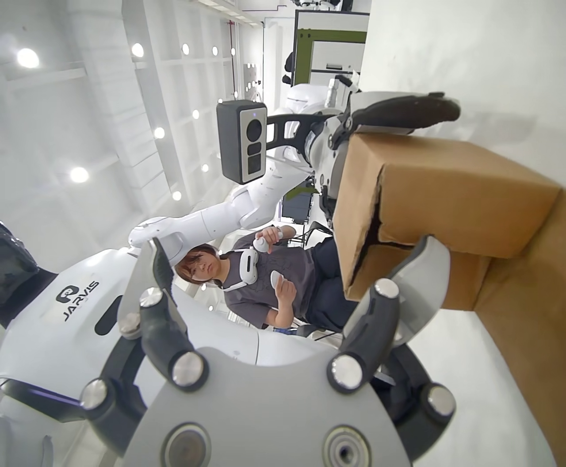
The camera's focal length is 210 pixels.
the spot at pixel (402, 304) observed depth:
7.5 cm
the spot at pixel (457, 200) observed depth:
8.8 cm
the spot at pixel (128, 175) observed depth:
439.5 cm
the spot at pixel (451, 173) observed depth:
8.5 cm
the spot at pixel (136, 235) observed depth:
52.6 cm
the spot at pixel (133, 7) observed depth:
372.4 cm
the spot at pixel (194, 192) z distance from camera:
619.3 cm
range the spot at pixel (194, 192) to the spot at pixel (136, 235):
610.6 cm
